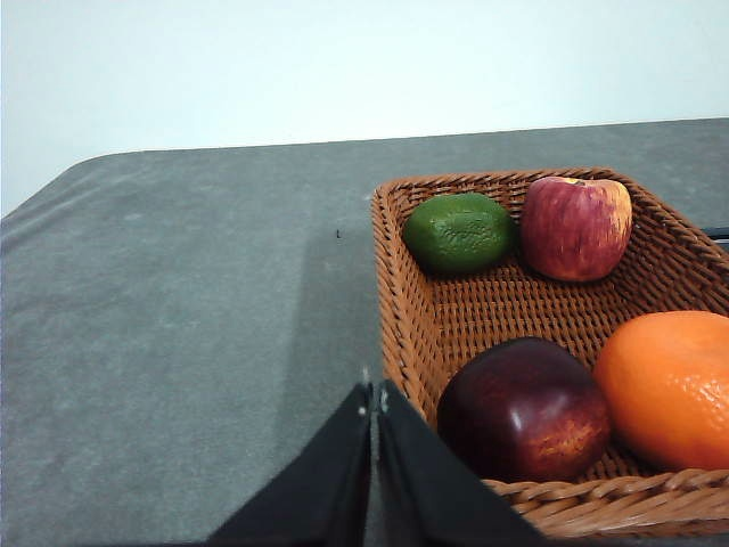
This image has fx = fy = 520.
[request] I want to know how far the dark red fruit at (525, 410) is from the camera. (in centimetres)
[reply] 19.7 cm
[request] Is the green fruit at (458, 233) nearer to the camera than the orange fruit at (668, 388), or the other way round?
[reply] the orange fruit
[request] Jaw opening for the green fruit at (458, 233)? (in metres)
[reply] 0.073 m
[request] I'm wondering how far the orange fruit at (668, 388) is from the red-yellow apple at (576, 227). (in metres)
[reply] 0.144 m
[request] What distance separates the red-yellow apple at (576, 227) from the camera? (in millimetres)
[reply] 330 mm
